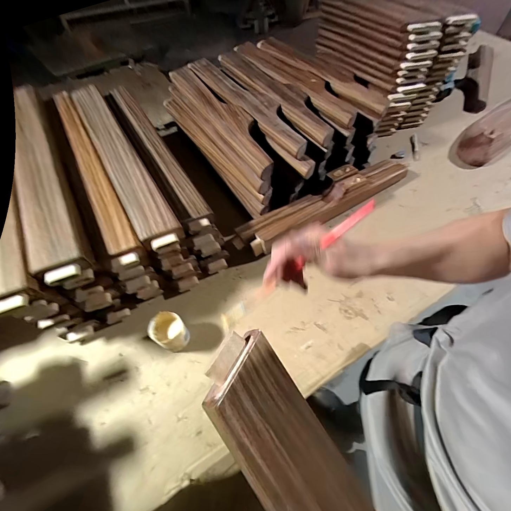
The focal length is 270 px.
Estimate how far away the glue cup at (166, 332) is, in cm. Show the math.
Edge pixels: (147, 331), (189, 332)
True span ≈ 8.7 cm
Apparent span = √((189 - 147)² + (332 - 331)²) = 42 px
Distance from the camera = focal length × true span / apparent span = 270 × 8.7 / 42 = 55.9 cm
